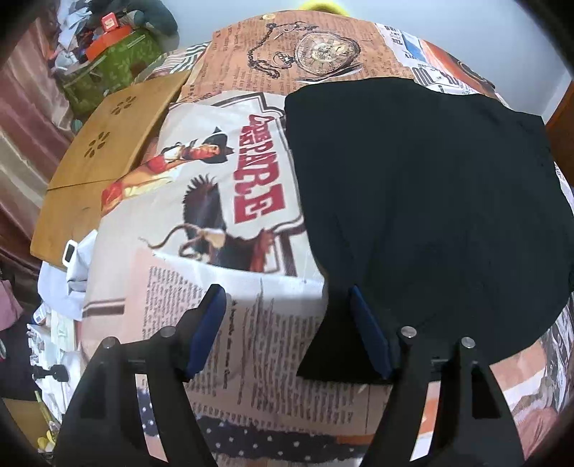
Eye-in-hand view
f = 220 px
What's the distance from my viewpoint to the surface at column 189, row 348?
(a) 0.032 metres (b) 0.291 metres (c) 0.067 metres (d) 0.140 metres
c
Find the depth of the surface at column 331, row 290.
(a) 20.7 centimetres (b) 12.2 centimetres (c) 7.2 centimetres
b
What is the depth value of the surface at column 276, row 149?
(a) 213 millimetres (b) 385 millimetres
a
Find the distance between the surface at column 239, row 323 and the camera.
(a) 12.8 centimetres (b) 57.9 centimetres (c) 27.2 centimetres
a
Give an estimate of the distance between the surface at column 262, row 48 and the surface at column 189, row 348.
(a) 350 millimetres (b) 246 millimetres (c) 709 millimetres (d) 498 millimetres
d
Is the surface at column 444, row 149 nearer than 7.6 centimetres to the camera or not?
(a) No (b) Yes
a
